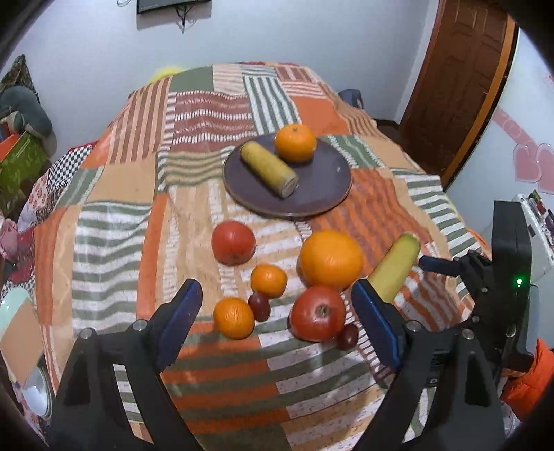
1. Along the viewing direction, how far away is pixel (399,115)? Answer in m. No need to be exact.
I'd estimate 1.78 m.
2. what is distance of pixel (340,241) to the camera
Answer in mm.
Around 194 mm.
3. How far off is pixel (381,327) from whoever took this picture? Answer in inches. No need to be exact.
Maybe 3 in.
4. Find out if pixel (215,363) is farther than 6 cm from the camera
Yes
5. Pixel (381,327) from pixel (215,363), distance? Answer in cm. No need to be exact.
Approximately 14 cm.
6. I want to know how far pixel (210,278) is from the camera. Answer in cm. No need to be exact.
It's roughly 20 cm from the lens.
